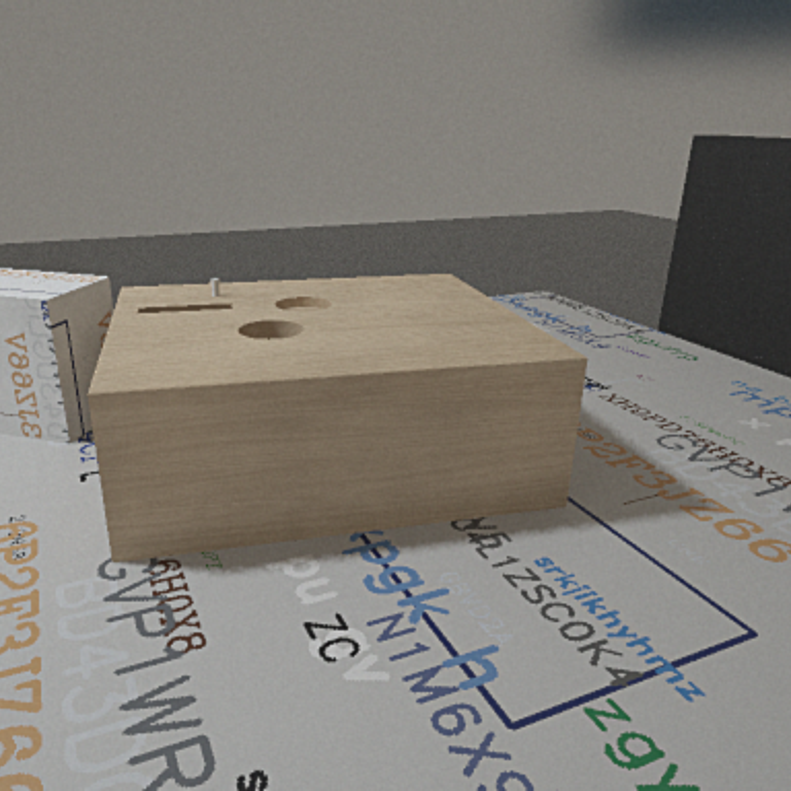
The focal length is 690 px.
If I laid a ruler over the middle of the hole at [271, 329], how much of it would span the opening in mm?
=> 30 millimetres
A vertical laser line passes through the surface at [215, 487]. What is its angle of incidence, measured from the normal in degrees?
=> 90 deg
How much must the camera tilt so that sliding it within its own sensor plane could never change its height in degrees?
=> 68 deg
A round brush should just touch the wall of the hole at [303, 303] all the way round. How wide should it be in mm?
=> 30 millimetres
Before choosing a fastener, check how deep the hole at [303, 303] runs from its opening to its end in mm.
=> 5 millimetres
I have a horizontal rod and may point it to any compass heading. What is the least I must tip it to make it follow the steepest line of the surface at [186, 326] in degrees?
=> 0 deg
